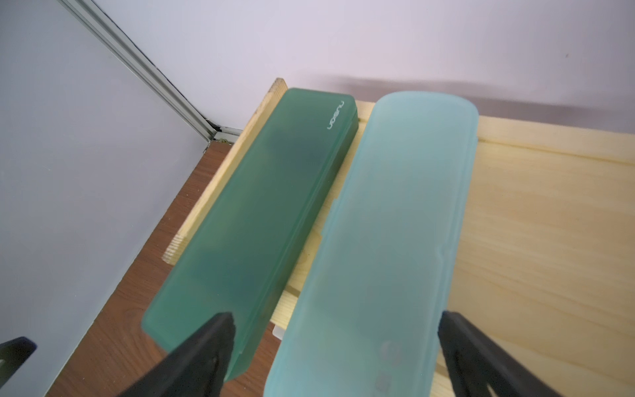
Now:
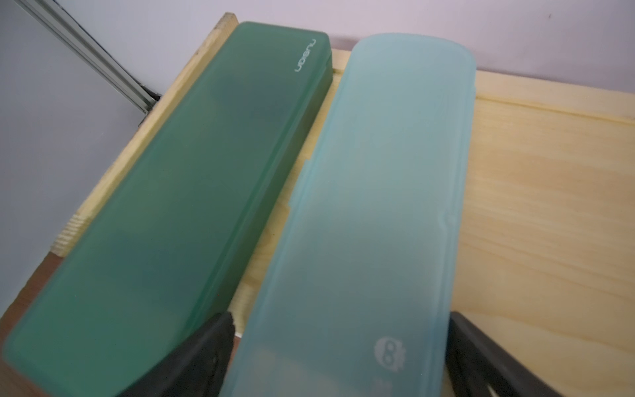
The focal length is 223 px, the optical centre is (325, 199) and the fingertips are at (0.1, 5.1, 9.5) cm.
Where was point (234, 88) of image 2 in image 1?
[282, 140]
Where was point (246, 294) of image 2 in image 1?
[289, 300]
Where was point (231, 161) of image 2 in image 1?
[280, 198]
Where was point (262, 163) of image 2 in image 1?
[302, 201]
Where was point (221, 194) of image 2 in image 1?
[273, 223]
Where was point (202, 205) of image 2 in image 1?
[260, 232]
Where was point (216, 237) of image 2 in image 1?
[269, 256]
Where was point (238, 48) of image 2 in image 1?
[287, 110]
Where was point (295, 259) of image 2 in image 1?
[324, 277]
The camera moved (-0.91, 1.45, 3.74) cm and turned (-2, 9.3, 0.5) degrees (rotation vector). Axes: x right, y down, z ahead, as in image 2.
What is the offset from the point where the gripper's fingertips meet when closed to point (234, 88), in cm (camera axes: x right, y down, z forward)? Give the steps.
Same point in image 1: (282, 140)
Lens distortion: small
With the camera's turn undone = (282, 140) rotated by (2, -9.3, -0.5) degrees = (242, 129)
Shift in y = 129 − 88 = 41 px
Pixels from centre = 129 − 199 = -70 px
Depth = (focal length × move down − pixels from centre × move ahead) ÷ shift = (223 × 1.45 − (-70) × 3.74) ÷ 41 = (323.35 − (-261.8)) ÷ 41 = 585.15 ÷ 41 = 14.3 cm
Right of the camera ≈ -5.8 cm
Down from the camera ≈ -6.6 cm
Offset = (right, down, depth) − fingertips = (-5.8, -6.6, 14.3) − (0.1, 5.1, 9.5) = (-5.9, -11.7, 4.8) cm
Between the fingers? no
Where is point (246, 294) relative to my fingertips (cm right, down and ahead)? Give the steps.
Same point in image 1: (289, 300)
Lens distortion: small
With the camera's turn undone = (289, 300) rotated by (2, -9.3, -0.5) degrees = (252, 295)
Shift in x = 252 − 246 = 6 px, too small to triangulate
Depth ≈ 11.1 cm
Right of the camera ≈ -3.9 cm
Down from the camera ≈ 4.4 cm
Offset = (right, down, depth) − fingertips = (-3.9, 4.4, 11.1) − (0.1, 5.1, 9.5) = (-4.0, -0.7, 1.6) cm
Between the fingers? no
